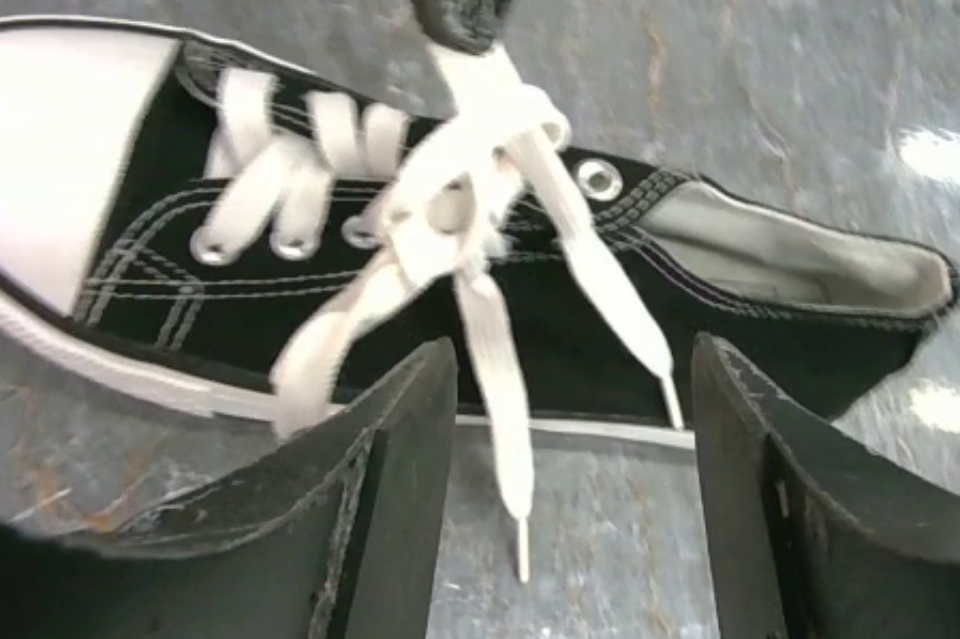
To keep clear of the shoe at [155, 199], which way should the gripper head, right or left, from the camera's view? Right
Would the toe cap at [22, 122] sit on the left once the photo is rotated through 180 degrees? No
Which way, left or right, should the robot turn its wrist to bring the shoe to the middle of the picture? Left
